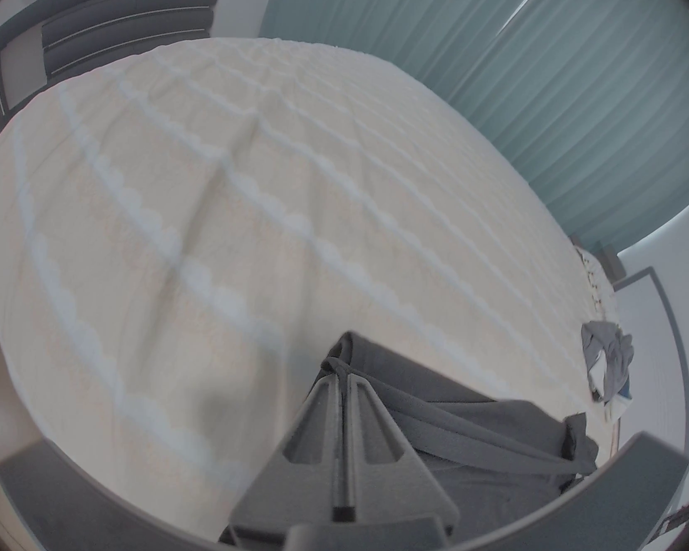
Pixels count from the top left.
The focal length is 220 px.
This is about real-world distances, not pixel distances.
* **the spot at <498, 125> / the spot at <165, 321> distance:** 1.588 m
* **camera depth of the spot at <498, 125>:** 0.935 m
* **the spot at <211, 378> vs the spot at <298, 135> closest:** The spot at <211, 378>
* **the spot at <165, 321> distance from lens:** 0.097 m
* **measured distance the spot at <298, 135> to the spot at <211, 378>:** 0.236 m
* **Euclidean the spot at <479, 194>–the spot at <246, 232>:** 0.417 m
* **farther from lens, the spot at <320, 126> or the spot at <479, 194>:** The spot at <479, 194>
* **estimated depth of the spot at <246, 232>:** 0.140 m
